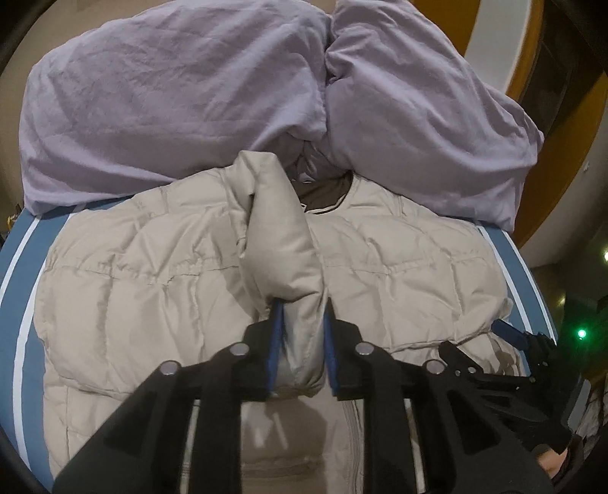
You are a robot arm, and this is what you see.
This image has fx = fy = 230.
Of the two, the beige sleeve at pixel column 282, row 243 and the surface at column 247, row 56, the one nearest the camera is the beige sleeve at pixel column 282, row 243.
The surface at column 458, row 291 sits 21.2 cm from the camera.
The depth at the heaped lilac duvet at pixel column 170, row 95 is 21.5 cm.
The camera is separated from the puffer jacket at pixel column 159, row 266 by 20.8 cm.
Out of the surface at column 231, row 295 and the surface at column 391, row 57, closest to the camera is the surface at column 231, row 295.
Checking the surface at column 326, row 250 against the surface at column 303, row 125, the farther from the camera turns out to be the surface at column 303, row 125.
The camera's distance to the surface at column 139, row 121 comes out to 21.7 cm.
